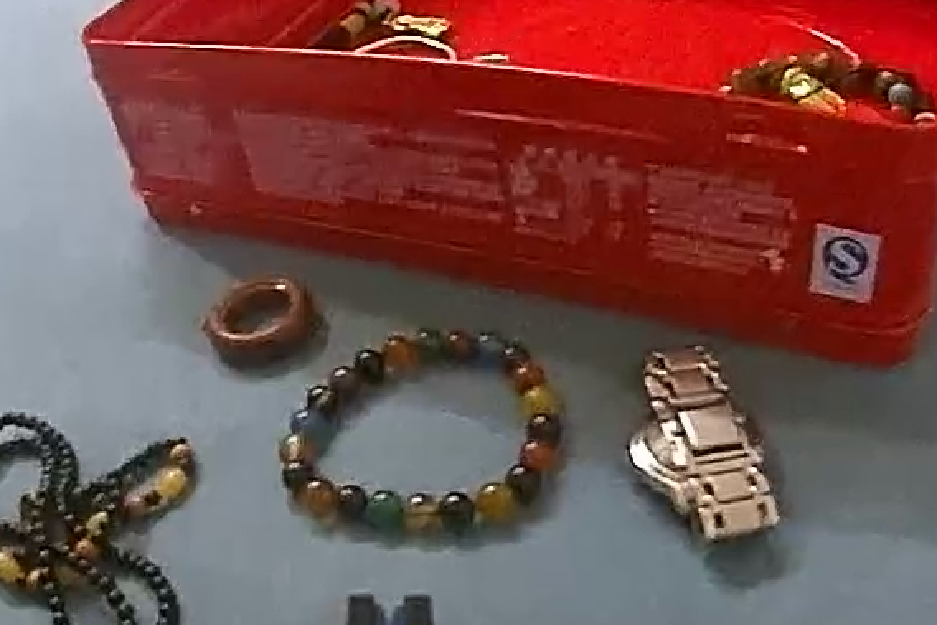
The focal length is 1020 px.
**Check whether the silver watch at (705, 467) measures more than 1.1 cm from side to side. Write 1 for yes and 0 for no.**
1

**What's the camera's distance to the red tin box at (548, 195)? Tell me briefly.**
24.1 cm.

